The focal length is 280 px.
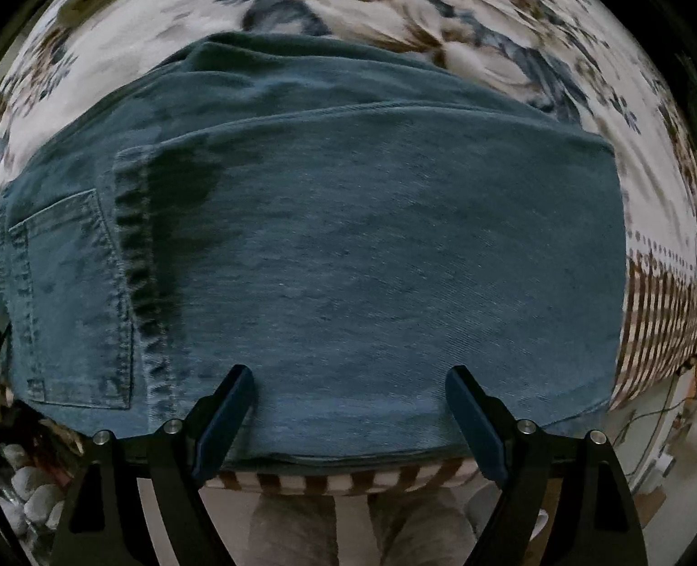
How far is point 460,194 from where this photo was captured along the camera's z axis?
118 mm

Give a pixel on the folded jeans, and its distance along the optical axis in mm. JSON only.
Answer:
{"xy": [351, 257], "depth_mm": 115}

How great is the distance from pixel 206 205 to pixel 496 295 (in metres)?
0.14

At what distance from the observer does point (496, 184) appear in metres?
0.12

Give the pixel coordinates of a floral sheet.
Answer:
(487, 44)

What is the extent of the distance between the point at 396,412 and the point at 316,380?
0.120ft

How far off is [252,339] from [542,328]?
14.4 centimetres

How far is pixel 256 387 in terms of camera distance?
0.11 m

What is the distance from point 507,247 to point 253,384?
134 mm

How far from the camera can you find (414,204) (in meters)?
0.12

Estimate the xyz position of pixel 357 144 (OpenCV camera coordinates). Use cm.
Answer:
(0.4, -6.3, 11.5)

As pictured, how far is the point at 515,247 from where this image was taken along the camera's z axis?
0.12 meters

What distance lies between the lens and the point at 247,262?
0.11 meters

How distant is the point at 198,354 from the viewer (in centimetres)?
10.7

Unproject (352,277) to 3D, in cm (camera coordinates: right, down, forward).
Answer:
(0.2, -0.2, 11.5)

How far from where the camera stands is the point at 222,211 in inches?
4.42
